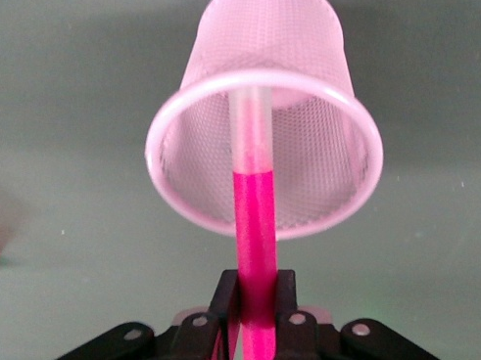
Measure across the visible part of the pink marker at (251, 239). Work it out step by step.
Actual span ≈ 1.5 cm
Opposite edges: (236, 240), (275, 239)
Span in pixels = √((275 - 236)² + (240 - 239)²) = 39 px
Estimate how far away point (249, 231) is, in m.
0.141
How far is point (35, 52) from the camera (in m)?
0.215
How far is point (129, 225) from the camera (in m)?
0.334
